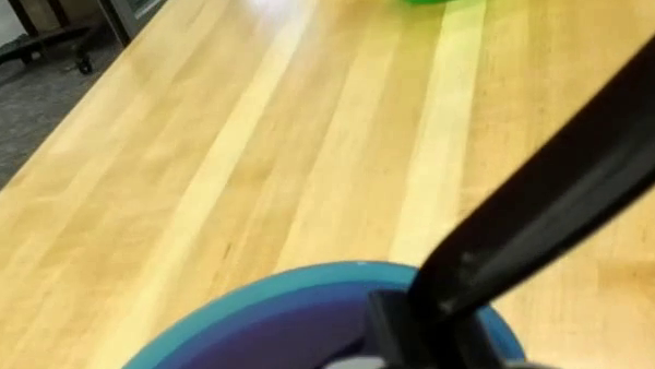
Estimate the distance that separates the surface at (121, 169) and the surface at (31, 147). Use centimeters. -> 351.1
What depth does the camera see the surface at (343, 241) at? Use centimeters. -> 35.4
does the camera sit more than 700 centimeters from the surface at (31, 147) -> no
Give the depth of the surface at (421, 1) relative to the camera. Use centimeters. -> 55.0
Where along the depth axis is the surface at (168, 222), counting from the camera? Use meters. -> 0.428
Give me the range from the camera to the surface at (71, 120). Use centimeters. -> 63.4
